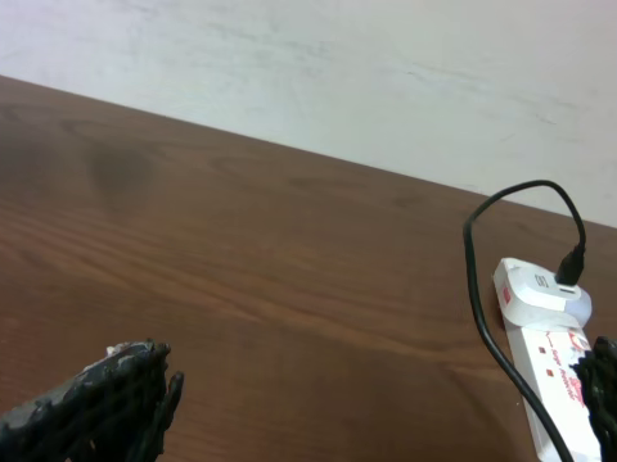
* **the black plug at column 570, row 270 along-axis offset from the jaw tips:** 0.220 m
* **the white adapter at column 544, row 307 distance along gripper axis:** 0.200 m
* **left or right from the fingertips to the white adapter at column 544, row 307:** Right
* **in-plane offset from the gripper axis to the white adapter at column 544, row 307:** Right 0.137 m, down 0.120 m
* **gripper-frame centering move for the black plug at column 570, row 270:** Right 0.161 m, down 0.098 m
